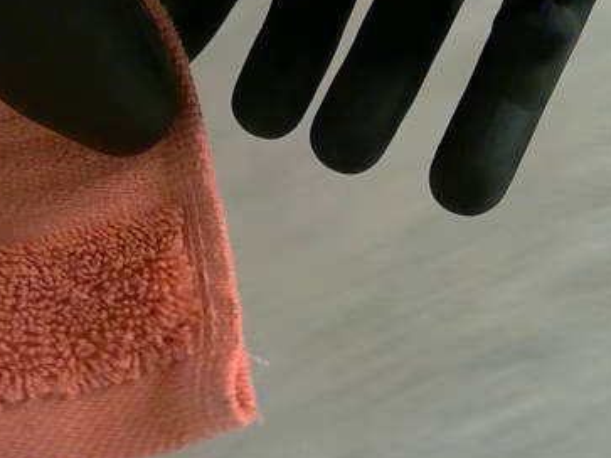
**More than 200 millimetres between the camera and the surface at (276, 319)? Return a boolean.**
true

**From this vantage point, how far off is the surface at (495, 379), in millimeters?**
about 598 millimetres

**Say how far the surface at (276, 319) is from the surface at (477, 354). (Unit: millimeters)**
about 179 millimetres

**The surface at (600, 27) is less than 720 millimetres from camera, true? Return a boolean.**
true

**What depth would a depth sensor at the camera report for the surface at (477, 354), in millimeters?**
about 592 millimetres

